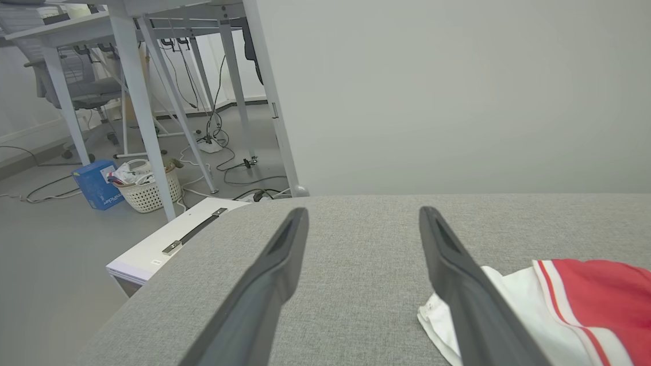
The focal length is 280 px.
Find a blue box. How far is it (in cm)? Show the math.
Position in the image: (103, 196)
Edge pixels: (91, 163), (110, 206)
Apparent size = √((110 - 91)² + (206 - 163)²) = 47 px
Real size ≈ 21.0 cm
Distance from the camera = focal length × real size / apparent size = 280 × 21.0 / 47 = 125.1 cm
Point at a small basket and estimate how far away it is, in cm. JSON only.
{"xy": [141, 196], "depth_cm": 117.0}
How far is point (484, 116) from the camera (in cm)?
53.0
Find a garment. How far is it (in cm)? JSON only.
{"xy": [621, 320], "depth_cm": 18.9}
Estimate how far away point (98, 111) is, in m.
1.98
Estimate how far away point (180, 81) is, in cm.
234.9
